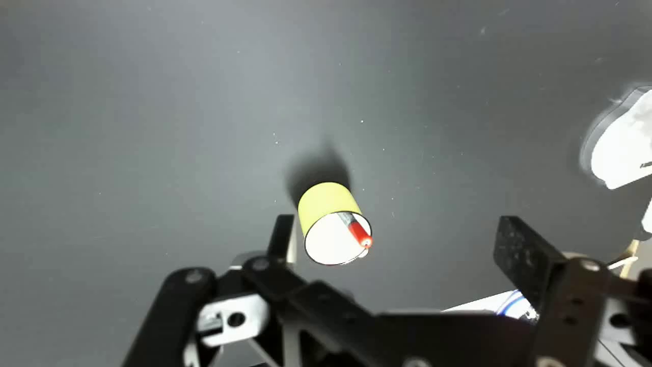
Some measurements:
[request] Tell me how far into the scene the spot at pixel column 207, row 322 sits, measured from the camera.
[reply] 10.5 centimeters.
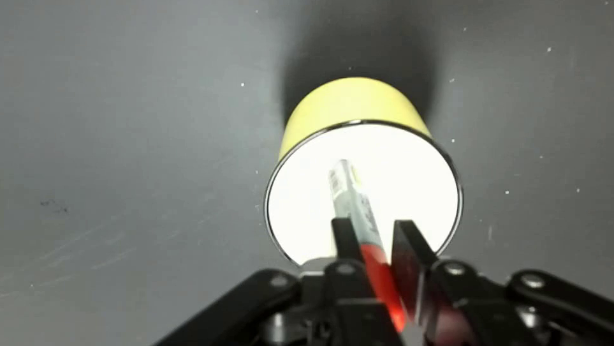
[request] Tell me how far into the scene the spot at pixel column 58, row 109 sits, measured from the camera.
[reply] 29.9 centimeters.
